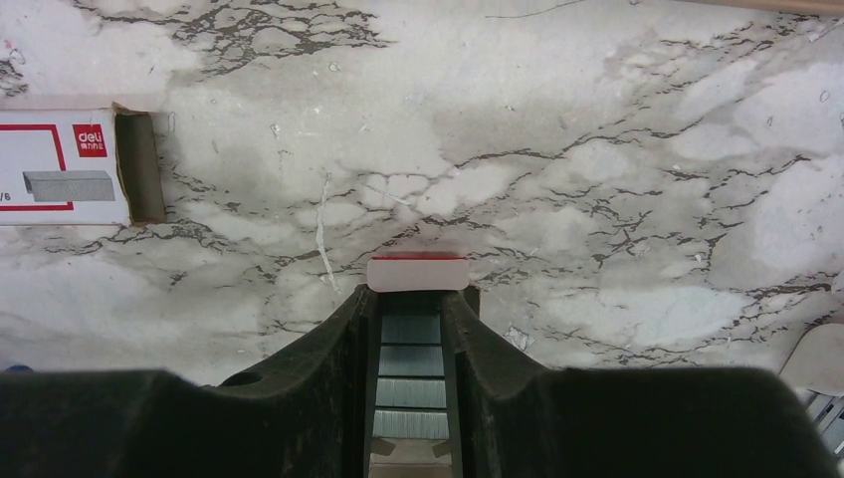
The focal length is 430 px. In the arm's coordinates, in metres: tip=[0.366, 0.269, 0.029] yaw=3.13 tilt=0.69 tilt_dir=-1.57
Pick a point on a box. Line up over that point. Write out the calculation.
Box: pixel (80, 178)
Going straight down, the gripper lands at: (409, 293)
Error right in the picture ≈ -0.104 m
Error up in the picture ≈ 0.043 m
Picture right, in the arm's axes = (cos(yaw), sin(yaw)) = (cos(3.13), sin(3.13)) = (-1.000, 0.012)
Picture up, in the arm's axes = (-sin(yaw), cos(yaw)) = (-0.012, -1.000)
Move = error right × picture right + error up × picture up = -0.104 × (-1.000, 0.012) + 0.043 × (-0.012, -1.000) = (0.103, -0.044) m
Goal = tip + move = (0.366, 0.269) + (0.103, -0.044) = (0.469, 0.225) m
Length of the move = √(0.103² + (-0.044)²) = 0.112 m
Lined up before moving (within 0.02 m)? 0.112 ≥ 0.02, so no
